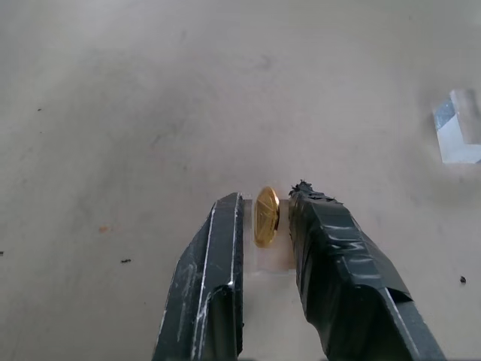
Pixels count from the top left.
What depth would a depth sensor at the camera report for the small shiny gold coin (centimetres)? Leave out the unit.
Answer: 10.3
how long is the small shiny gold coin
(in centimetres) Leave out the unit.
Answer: 2.2
